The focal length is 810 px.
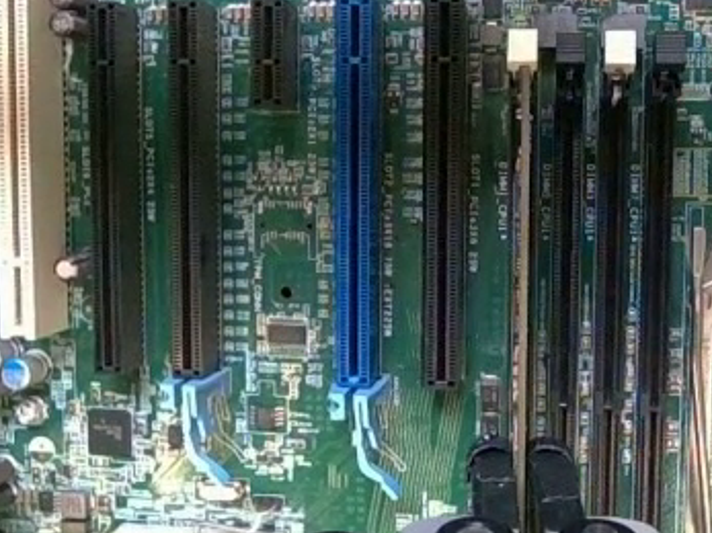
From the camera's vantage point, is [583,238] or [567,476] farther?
[583,238]

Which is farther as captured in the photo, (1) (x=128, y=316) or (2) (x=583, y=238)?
(1) (x=128, y=316)

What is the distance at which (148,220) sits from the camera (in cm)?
20.7

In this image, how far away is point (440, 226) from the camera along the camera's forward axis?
0.620 feet

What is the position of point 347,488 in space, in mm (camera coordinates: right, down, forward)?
(-2, 55, 204)

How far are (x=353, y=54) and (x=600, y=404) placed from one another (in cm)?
10.0

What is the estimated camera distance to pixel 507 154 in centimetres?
18.5

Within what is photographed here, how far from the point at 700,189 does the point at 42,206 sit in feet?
0.510

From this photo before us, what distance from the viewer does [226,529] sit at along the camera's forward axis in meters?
0.208

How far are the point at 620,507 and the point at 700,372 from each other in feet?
0.121

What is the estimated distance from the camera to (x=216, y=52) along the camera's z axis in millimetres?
199

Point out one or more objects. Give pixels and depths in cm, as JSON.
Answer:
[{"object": "ram", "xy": [526, 320], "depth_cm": 18.5}]

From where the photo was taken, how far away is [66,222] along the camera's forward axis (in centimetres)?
21.1

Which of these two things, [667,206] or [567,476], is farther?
[667,206]

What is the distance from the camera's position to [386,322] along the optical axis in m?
0.197

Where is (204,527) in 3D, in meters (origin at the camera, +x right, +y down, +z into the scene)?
(-0.038, 0.066, 0.212)

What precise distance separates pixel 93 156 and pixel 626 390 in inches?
5.46

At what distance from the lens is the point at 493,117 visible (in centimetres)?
18.6
